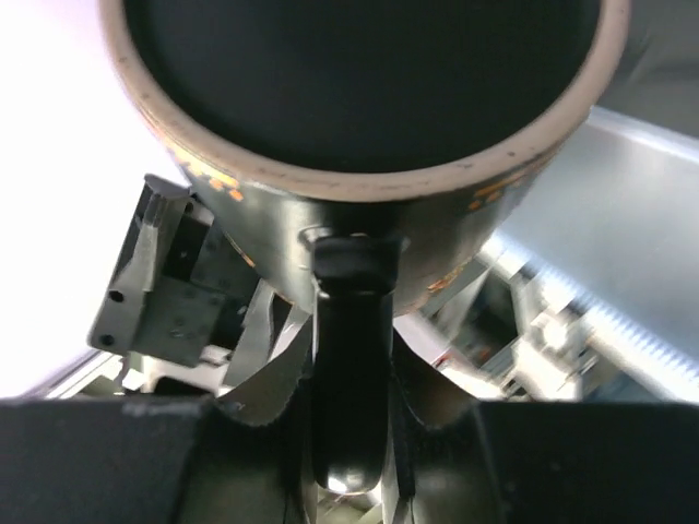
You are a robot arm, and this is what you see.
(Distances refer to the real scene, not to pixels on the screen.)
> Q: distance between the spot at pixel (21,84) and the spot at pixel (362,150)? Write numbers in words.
sixty-one centimetres
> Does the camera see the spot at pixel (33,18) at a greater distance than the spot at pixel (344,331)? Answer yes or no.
yes
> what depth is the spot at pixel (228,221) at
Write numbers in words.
nine centimetres
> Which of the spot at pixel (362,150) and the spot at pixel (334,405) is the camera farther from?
the spot at pixel (334,405)
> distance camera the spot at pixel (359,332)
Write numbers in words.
nine centimetres
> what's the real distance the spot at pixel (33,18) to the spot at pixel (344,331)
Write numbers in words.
sixty centimetres
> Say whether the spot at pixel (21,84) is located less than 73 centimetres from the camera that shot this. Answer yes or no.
yes
